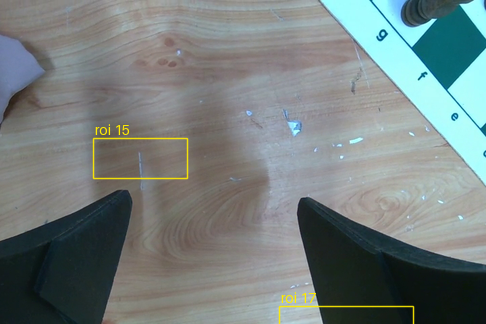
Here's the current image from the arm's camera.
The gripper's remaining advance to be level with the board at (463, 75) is 0.080 meters.
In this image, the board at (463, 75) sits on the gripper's right.
